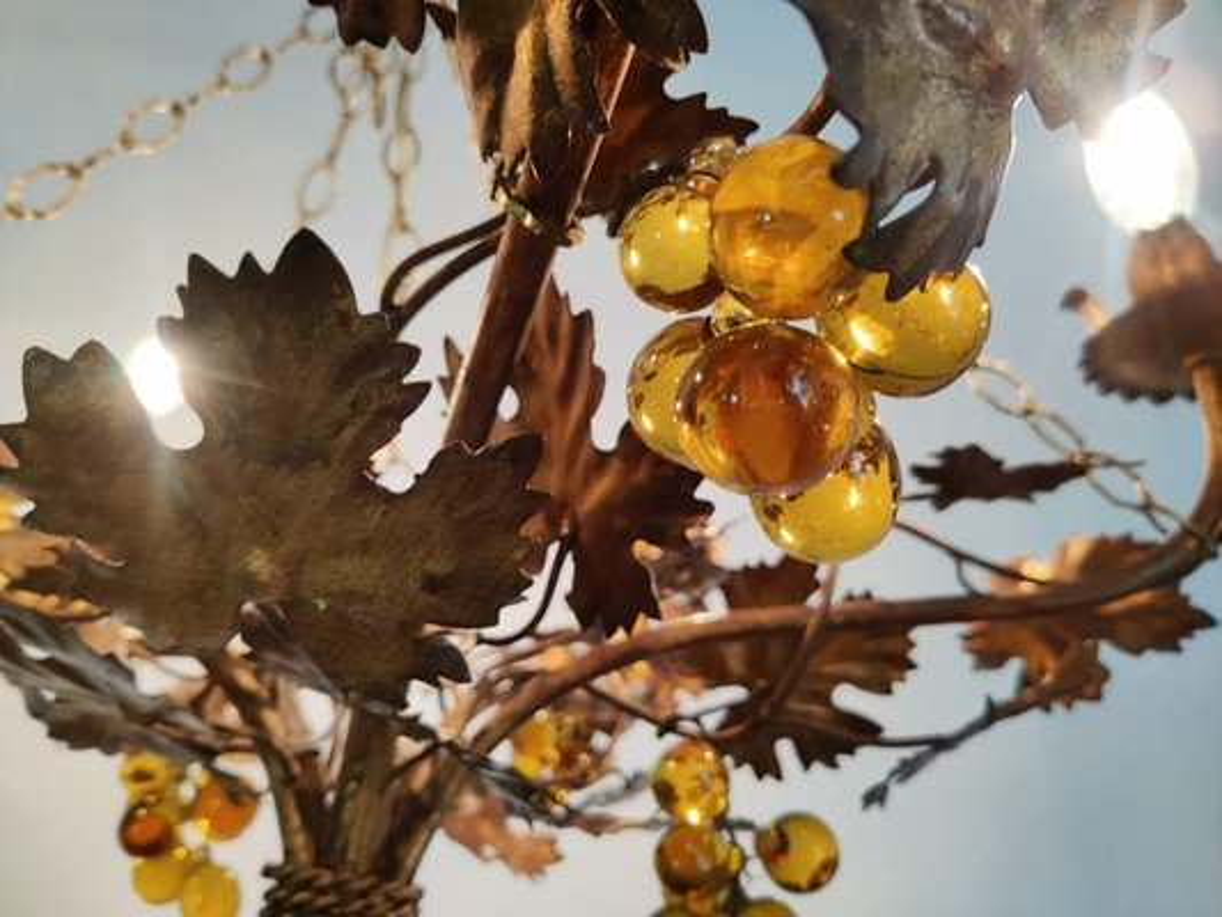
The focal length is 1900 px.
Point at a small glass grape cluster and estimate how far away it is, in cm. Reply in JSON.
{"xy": [771, 363], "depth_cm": 31.1}
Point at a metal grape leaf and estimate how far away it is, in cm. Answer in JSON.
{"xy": [594, 473], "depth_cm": 40.5}
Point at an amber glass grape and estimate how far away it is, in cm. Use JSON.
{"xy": [785, 228], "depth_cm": 29.0}
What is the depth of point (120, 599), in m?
0.334
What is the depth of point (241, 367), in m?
0.327
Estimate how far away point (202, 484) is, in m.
0.336
